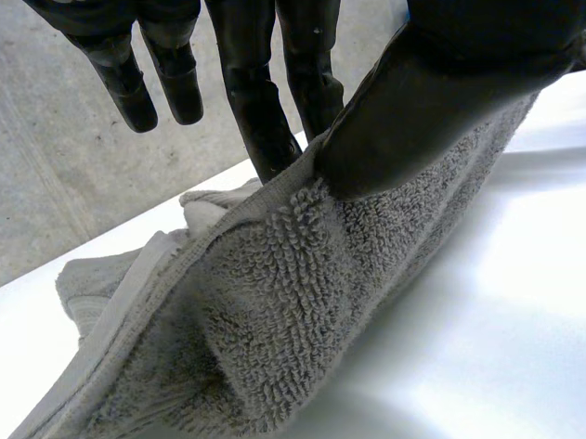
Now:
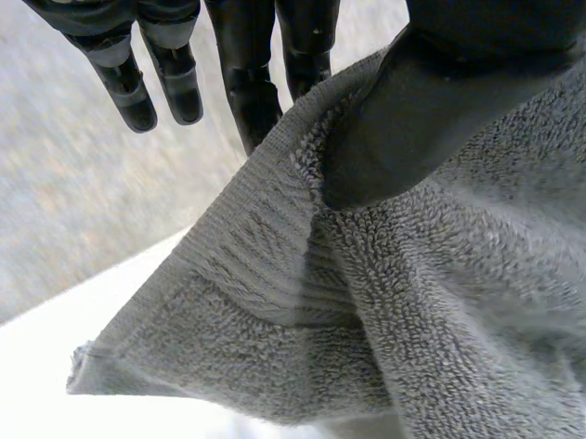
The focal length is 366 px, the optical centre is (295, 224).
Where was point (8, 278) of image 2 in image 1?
out of view
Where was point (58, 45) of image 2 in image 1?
out of view
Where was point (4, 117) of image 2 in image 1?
out of view
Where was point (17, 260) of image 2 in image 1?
out of view
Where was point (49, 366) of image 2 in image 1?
out of view
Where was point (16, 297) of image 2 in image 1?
out of view
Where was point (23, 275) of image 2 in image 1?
out of view
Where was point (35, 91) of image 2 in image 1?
out of view
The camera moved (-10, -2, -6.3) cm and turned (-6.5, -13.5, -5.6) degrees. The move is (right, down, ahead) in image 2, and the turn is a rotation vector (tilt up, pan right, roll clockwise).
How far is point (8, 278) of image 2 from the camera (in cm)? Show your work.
Match in image 1: out of view, so can't triangulate
Depth ≈ 57.7 cm
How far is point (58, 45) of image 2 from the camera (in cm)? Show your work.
Match in image 1: out of view, so can't triangulate
Depth ≈ 55.0 cm
